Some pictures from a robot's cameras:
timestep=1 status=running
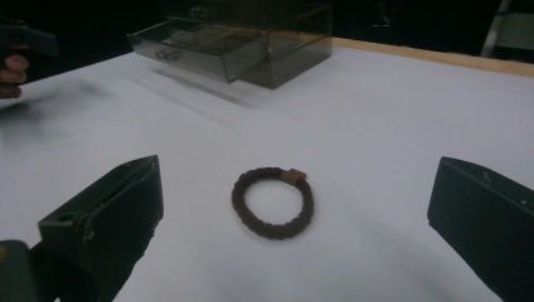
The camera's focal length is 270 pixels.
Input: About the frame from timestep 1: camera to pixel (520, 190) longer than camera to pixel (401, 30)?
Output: no
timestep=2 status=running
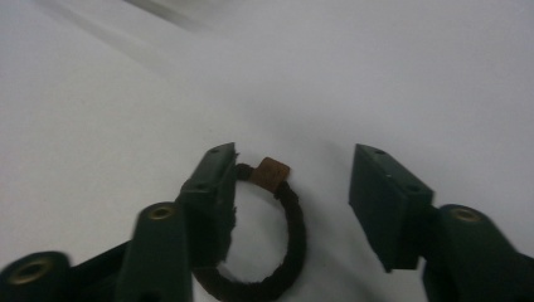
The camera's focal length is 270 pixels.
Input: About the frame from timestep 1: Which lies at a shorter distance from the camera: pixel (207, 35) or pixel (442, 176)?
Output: pixel (442, 176)
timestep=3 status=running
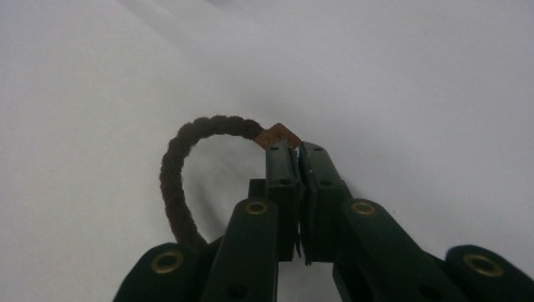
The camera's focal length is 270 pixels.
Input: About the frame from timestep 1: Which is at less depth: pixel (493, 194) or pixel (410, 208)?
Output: pixel (493, 194)
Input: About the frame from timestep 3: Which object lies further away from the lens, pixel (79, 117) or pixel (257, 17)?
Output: pixel (257, 17)
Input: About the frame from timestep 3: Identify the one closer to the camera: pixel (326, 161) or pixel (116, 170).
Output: pixel (326, 161)
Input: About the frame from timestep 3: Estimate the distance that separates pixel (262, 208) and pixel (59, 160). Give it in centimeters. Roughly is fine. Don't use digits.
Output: twelve centimetres
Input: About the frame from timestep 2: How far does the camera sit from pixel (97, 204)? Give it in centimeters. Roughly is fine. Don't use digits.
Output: fourteen centimetres
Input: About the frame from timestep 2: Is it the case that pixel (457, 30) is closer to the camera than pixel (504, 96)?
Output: no
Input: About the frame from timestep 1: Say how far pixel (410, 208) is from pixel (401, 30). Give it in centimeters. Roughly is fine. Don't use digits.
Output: one hundred sixty-six centimetres
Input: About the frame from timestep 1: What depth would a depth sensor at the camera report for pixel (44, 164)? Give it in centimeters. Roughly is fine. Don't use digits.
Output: twenty-seven centimetres
